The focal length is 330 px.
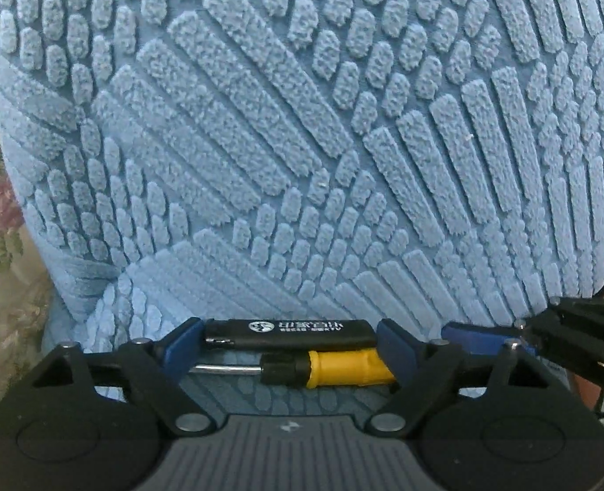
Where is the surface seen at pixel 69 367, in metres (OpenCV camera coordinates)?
(-0.070, 0.037, 0.076)

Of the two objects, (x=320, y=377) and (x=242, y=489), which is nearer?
(x=242, y=489)

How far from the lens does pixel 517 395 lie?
61mm

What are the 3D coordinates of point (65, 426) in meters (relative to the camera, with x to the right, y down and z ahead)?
(-0.049, 0.038, 0.048)

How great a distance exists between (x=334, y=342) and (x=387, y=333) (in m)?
0.024

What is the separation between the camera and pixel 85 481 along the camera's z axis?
0.119ft

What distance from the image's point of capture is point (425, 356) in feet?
0.334

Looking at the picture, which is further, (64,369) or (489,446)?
(64,369)

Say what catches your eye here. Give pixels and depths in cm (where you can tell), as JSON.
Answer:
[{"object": "yellow-handled screwdriver", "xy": [336, 367], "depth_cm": 13.8}, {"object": "blue textured backrest", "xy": [292, 146]}, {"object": "black lighter", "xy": [287, 332], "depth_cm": 14.2}]

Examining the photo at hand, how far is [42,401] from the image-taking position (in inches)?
2.06

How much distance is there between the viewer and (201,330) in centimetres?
13.3

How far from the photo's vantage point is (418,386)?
0.074m

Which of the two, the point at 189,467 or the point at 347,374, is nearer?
the point at 189,467

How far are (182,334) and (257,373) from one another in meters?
0.039

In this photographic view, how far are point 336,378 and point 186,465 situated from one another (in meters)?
0.100

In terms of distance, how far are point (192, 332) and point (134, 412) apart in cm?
6.5

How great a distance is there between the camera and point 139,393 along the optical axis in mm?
68

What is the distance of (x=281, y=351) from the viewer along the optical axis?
0.460ft
